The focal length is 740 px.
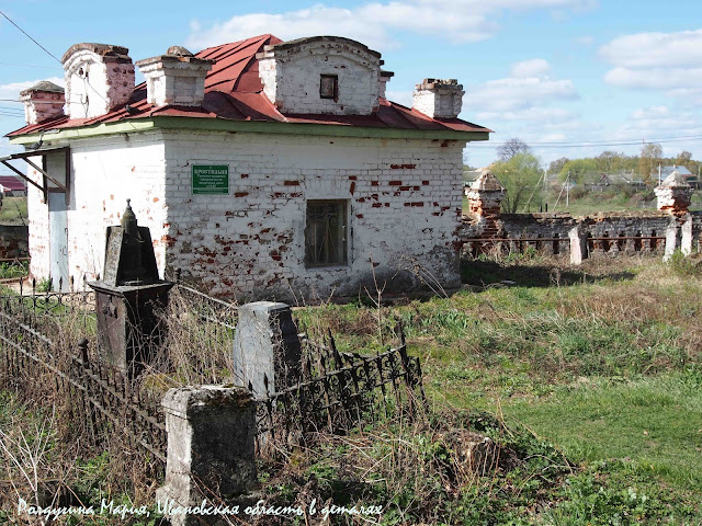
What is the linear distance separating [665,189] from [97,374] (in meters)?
19.4

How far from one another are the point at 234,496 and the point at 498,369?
4.73 meters

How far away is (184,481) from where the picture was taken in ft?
14.3

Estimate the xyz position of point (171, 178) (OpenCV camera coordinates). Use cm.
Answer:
(-265, -126, 1095)

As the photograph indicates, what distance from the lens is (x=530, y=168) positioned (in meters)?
34.5

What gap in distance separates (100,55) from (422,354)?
24.5 ft

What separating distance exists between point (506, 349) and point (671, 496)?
13.1 feet

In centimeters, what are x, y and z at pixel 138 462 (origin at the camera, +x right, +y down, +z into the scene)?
(-147, 138, 512)

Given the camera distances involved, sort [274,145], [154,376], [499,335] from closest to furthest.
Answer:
[154,376] → [499,335] → [274,145]

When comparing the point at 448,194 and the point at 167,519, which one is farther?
the point at 448,194

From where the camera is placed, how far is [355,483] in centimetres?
502

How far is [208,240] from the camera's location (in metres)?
11.4

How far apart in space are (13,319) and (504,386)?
5294 mm

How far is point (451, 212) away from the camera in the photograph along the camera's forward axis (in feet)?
45.4

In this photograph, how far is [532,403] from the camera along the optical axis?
7.37 metres

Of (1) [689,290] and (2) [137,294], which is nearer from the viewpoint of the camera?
(2) [137,294]

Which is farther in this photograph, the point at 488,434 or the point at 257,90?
the point at 257,90

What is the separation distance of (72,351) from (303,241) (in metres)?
6.07

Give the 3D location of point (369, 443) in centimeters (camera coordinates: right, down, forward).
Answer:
(14, 138, 566)

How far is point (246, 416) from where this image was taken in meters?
4.49

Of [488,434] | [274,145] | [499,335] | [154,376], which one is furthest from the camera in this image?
[274,145]

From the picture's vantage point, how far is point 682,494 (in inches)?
207

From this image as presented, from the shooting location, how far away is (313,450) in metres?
5.57
